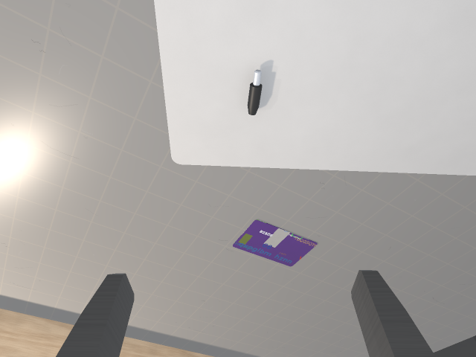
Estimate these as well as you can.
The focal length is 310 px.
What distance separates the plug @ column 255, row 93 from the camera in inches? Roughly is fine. approx. 9 inches
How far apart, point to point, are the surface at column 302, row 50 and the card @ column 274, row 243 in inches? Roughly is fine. approx. 9 inches
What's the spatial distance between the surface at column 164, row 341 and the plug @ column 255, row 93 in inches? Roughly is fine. approx. 19 inches
